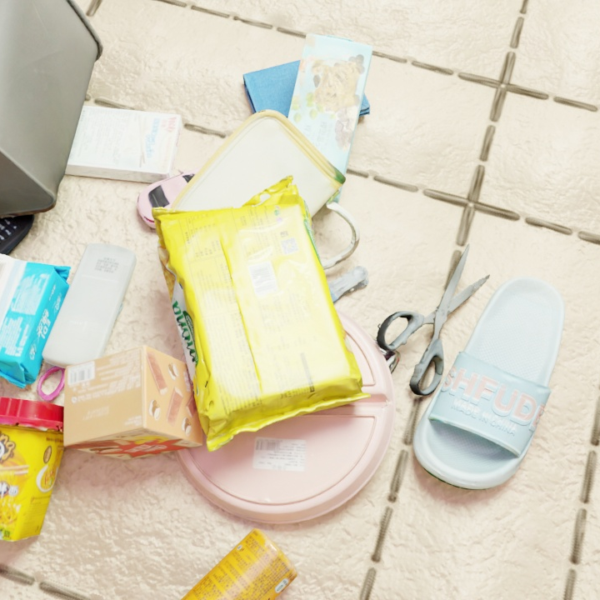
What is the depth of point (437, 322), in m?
0.782
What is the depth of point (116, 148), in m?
0.883
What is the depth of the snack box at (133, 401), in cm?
71.8
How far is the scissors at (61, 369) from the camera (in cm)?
80.1
